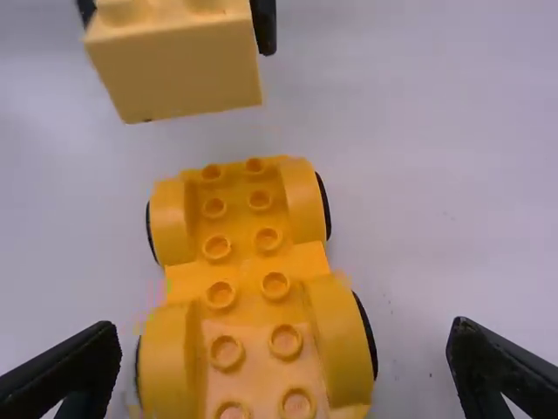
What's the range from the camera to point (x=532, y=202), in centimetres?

14.2 cm

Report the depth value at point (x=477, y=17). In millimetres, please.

237 mm

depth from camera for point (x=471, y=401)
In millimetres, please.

83 mm

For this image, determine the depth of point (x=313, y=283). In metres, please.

0.096 m

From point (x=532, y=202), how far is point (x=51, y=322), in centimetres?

19.4 cm

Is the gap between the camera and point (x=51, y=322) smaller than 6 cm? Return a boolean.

false

